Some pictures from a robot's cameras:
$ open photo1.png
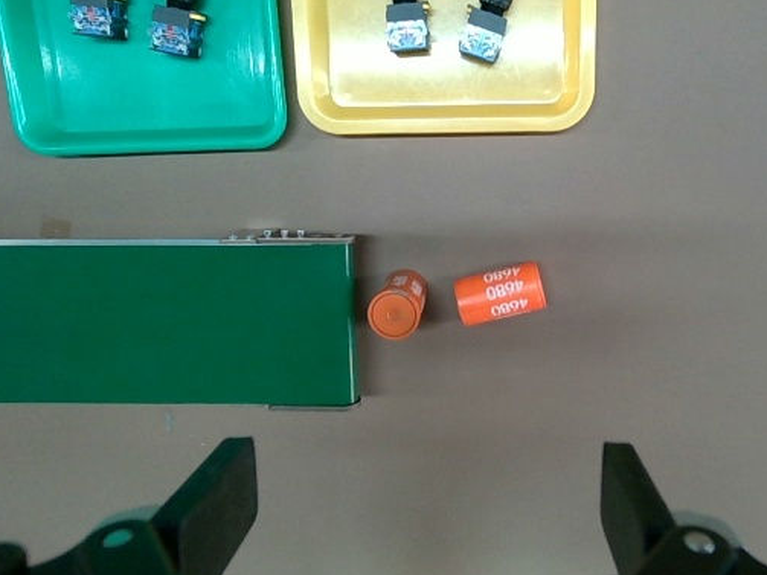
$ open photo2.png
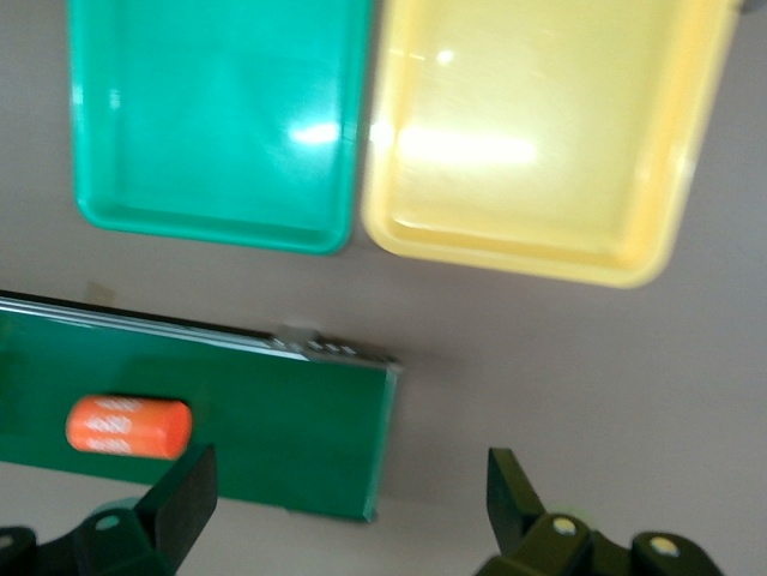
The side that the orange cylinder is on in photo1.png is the right.
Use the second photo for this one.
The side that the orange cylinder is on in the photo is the left.
